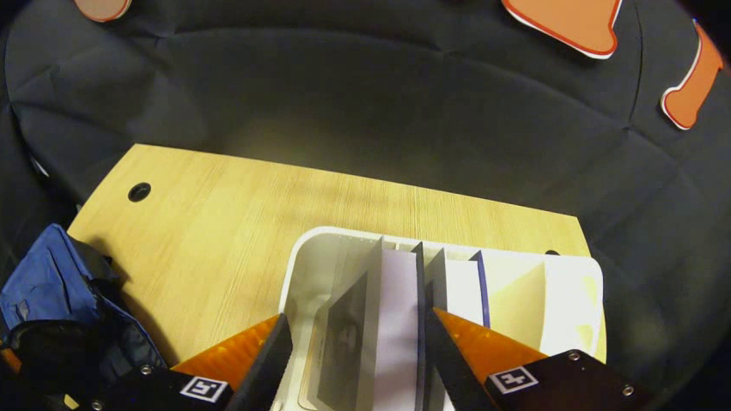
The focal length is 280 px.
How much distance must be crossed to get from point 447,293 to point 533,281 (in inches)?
6.71

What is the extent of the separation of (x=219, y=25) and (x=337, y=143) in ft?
0.917

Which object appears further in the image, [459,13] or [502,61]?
[502,61]

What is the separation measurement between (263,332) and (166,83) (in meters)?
0.438

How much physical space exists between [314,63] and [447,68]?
15.6 cm

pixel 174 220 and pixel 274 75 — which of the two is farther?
pixel 174 220

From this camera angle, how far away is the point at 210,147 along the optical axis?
0.485m

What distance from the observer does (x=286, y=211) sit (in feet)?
1.493

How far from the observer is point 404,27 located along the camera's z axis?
22.7 cm

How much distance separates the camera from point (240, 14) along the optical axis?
0.214 metres

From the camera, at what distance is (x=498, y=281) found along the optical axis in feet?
0.934

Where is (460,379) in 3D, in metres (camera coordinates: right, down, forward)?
(0.040, 0.080, 0.085)

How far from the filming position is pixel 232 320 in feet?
1.042

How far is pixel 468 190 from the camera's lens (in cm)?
52.2

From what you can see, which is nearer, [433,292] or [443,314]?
[443,314]

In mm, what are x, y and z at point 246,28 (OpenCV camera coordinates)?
(-133, -234, 235)

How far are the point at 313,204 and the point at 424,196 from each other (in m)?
0.215

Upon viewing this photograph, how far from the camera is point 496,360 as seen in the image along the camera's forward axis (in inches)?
3.37

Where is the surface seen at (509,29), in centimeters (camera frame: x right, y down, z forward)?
(15.4, -20.4, 19.9)

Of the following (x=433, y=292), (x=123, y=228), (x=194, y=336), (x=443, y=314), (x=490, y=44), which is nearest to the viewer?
(x=443, y=314)

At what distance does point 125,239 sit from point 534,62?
0.676m

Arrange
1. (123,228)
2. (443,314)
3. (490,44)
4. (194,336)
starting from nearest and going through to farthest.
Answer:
(443,314) → (490,44) → (194,336) → (123,228)

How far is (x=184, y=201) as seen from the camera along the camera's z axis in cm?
42.7
